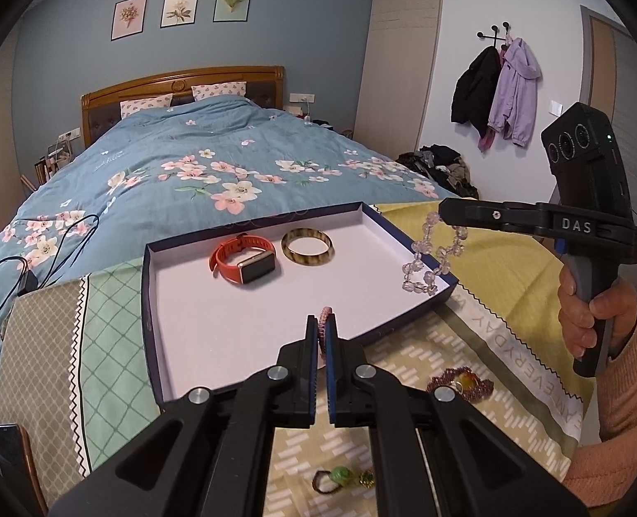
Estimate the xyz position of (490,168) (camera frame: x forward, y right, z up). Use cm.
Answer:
(135.7, 116.7, 61.1)

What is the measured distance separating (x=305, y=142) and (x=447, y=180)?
3.166 feet

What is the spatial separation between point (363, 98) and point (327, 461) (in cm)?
283.4

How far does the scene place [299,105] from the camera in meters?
2.129

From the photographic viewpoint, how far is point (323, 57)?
188.1 cm

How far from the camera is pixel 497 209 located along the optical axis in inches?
5.13

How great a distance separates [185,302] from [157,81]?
2163 millimetres

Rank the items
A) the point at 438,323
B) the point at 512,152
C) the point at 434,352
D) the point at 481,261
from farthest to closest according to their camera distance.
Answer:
the point at 512,152 → the point at 481,261 → the point at 438,323 → the point at 434,352

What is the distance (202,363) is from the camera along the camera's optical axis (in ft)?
0.587

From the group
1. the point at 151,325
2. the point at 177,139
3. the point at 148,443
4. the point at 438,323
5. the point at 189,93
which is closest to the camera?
the point at 148,443

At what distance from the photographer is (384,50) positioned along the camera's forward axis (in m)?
1.768

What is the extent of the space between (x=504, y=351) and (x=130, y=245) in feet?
1.868

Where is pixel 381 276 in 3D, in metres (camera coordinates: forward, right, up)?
(0.287, 0.072, -0.021)

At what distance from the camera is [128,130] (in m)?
1.130

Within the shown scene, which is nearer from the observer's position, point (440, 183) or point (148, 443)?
point (148, 443)

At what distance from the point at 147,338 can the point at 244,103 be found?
74.48 inches

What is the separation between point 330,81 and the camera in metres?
2.073

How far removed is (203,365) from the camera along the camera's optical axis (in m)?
0.177

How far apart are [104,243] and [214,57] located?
2.048 meters

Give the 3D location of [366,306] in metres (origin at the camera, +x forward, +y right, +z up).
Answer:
(0.249, 0.048, -0.048)

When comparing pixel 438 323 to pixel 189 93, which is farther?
pixel 189 93

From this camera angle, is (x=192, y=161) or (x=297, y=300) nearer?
(x=297, y=300)

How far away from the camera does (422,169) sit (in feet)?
5.153
